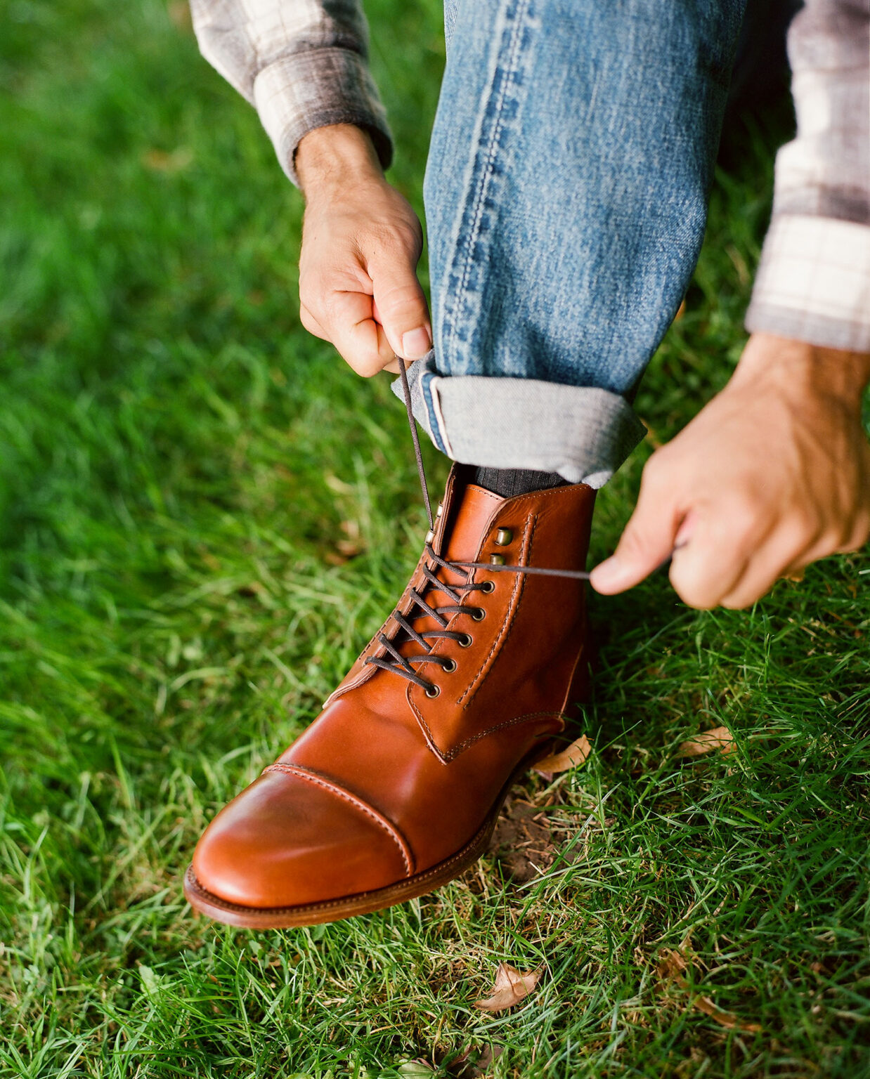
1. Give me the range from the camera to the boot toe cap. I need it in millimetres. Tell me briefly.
Roughly 621 millimetres.
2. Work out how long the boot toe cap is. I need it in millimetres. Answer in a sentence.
I'd guess 119 millimetres.
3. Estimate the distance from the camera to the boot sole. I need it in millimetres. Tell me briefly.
Estimated at 631 millimetres.
